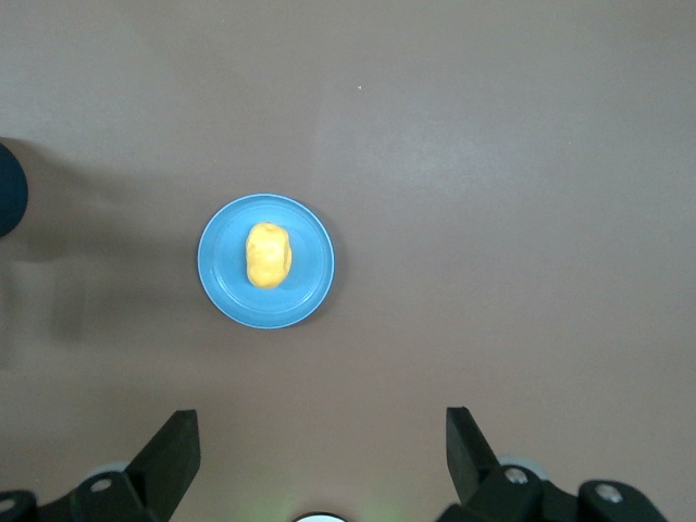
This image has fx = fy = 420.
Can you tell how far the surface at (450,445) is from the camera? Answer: around 14.0 centimetres
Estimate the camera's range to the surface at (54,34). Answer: around 58.3 centimetres
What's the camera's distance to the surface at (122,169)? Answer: around 61.2 centimetres
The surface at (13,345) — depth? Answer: around 65.4 centimetres
